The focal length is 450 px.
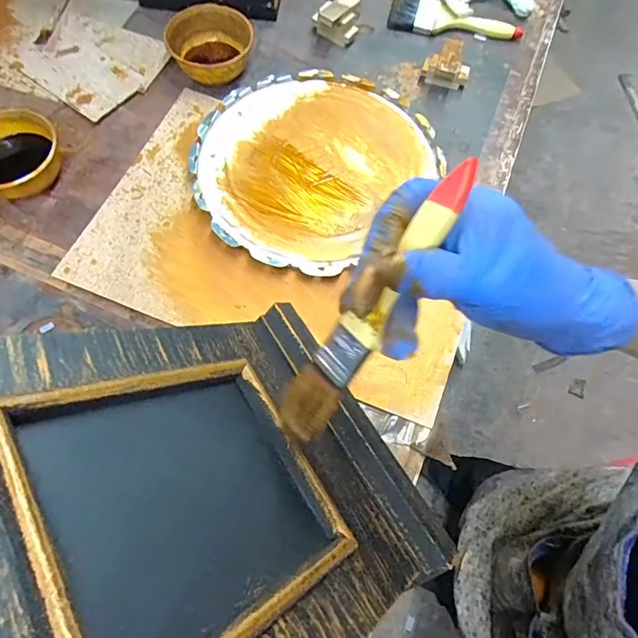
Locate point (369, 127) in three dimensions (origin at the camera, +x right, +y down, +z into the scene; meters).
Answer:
(0.066, -0.249, 0.589)

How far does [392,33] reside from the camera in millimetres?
678

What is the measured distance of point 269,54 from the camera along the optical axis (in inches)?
25.53

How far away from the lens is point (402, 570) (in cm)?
25.6

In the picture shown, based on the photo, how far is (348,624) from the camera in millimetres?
212

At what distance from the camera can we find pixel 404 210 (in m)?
0.202

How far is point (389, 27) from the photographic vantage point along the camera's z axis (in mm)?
684

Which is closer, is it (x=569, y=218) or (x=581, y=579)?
(x=581, y=579)

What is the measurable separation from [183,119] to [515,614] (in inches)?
28.75

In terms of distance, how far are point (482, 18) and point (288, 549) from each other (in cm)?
76.4

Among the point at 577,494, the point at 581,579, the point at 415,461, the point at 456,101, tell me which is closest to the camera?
the point at 581,579

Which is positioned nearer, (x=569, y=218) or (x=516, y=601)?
(x=516, y=601)

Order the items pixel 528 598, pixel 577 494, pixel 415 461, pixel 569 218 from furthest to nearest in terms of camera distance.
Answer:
pixel 569 218 > pixel 577 494 > pixel 528 598 > pixel 415 461

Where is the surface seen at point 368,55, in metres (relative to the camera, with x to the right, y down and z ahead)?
(0.072, -0.385, 0.662)

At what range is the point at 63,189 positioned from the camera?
0.554 metres

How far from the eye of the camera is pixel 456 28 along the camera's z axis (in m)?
0.675

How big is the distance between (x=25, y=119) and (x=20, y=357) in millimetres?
485

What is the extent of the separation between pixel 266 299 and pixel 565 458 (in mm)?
984

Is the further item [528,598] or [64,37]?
[64,37]

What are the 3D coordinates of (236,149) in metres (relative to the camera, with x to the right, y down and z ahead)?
(-0.104, -0.214, 0.570)

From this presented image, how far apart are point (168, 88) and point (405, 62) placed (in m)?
0.339

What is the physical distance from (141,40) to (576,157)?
4.661 feet

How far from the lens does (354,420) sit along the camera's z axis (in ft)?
1.011
